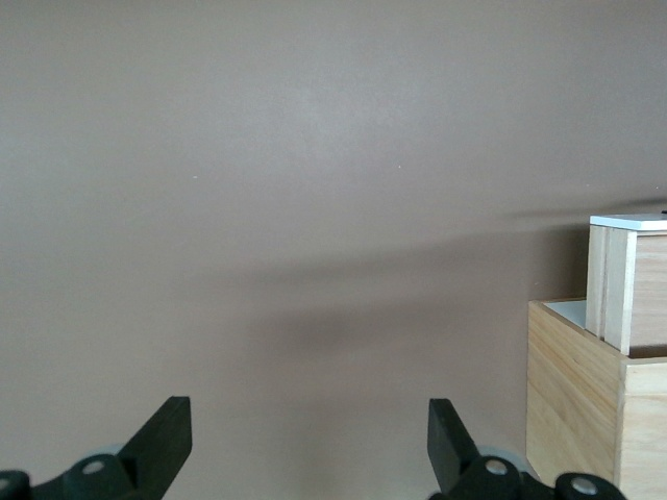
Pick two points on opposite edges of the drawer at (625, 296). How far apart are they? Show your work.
Physical size ≈ 13.9 cm
Endpoints: (625, 215), (625, 354)
Size in the image = 354 - 215 = 139 px
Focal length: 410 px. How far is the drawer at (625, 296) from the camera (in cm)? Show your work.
Depth = focal length * physical size / size in the image = 410 * 13.9 / 139 = 41.0 cm
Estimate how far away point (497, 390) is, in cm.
60.3
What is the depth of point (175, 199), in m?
0.550
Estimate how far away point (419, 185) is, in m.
0.545
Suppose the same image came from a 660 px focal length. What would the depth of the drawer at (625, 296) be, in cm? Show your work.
Depth = focal length * physical size / size in the image = 660 * 13.9 / 139 = 66.0 cm
